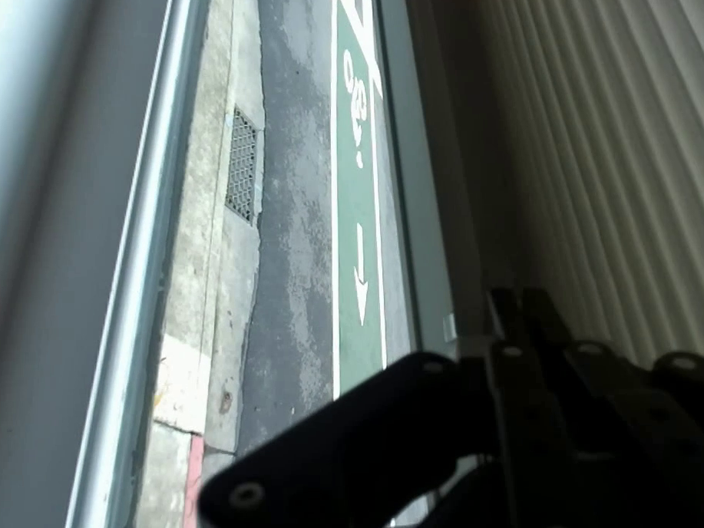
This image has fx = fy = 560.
<question>Which is farther out, pixel x=389, y=394 or pixel x=4, y=166?</question>
<answer>My answer is pixel x=4, y=166.</answer>
<question>Distance between pixel x=492, y=384 and pixel x=693, y=381 please
A rough figure will do.</question>
<answer>It's about 4 centimetres.</answer>
<question>Which is closer to where the photo was taken from, pixel x=693, y=381 or pixel x=114, y=187?</question>
<answer>That's pixel x=693, y=381.</answer>
